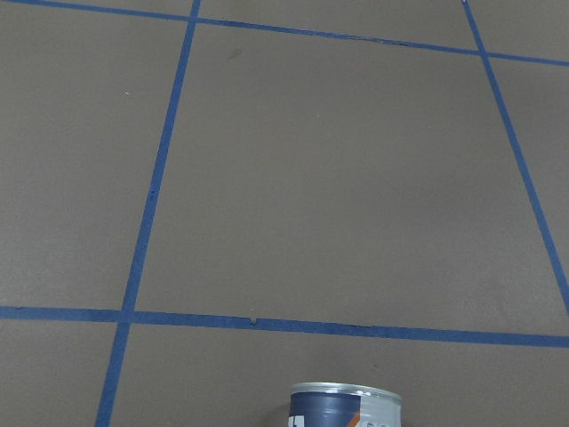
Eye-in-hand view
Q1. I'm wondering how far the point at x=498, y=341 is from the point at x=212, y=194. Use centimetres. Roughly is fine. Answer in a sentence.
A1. A string stretched from the point at x=212, y=194 to the point at x=498, y=341 would measure 29 centimetres.

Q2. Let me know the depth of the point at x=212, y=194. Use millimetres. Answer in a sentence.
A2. The point at x=212, y=194 is at a depth of 403 millimetres.

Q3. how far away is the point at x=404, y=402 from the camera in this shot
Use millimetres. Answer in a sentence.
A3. In this image, the depth of the point at x=404, y=402 is roughly 326 millimetres.

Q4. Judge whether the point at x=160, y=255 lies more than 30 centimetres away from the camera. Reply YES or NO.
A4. YES

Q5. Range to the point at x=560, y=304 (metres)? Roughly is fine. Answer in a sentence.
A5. The z-distance from the camera to the point at x=560, y=304 is 0.39 metres.

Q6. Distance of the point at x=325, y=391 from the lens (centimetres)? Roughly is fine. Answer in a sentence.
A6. The distance from the camera to the point at x=325, y=391 is 26 centimetres.

